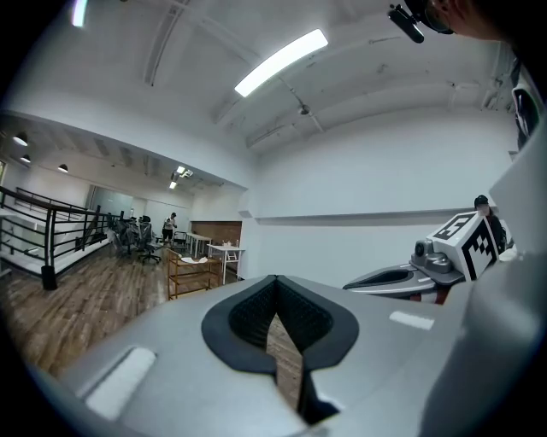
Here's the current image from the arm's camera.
[request] camera to pixel x=303, y=222 distance pls
Answer in feet. Number only.
[reply] 7.3
[request] Could you estimate how much farther pixel x=234, y=195 is from the camera than pixel x=217, y=165, in feet? Number only.
[reply] 4.5
[request] how far away is pixel x=356, y=268 from the camera in this shot
Answer in feet. Number only.
[reply] 5.1
